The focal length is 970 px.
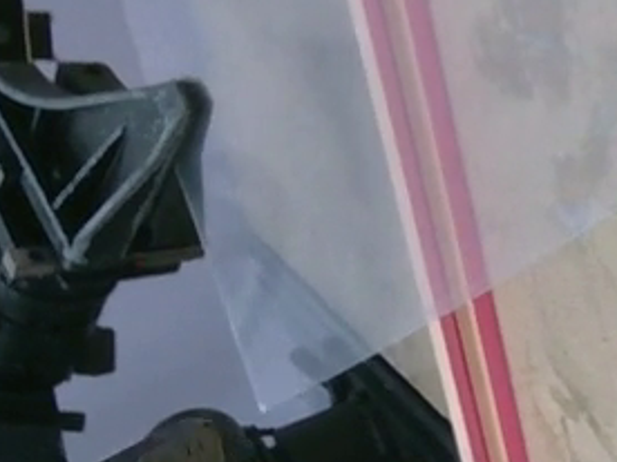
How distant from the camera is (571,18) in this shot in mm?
237

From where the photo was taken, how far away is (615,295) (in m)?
0.258

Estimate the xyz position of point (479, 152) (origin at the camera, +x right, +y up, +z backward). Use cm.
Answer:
(5.7, 2.6, -31.9)

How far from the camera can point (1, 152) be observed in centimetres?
41.3

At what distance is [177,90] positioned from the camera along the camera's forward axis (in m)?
0.352

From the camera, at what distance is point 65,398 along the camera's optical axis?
829 millimetres

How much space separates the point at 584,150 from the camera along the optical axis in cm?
25.1

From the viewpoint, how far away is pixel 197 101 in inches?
13.86

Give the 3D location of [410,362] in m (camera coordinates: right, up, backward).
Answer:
(0.052, -0.067, -0.491)

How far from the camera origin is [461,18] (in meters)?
0.300

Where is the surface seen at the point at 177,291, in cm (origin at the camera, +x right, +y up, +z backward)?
(-10.2, -5.0, -83.4)

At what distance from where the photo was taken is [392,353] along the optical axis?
1.705ft
